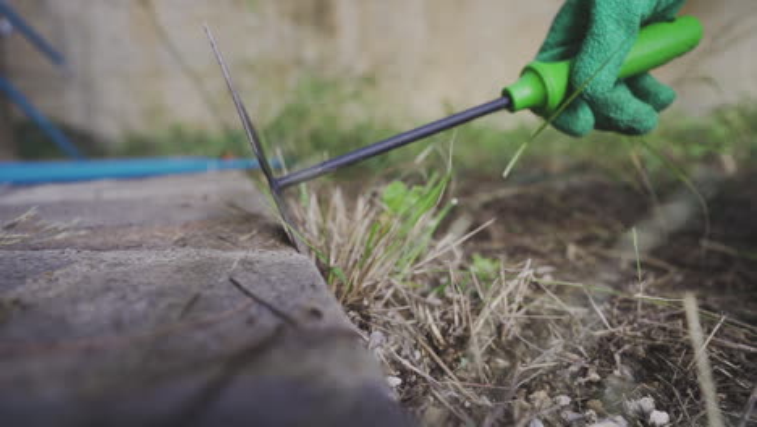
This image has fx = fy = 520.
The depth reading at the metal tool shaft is 11.6 in.
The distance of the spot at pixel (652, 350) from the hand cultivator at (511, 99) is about 6.0 in.
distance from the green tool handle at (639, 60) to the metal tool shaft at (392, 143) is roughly 6.2 in
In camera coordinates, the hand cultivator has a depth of 11.7 in.
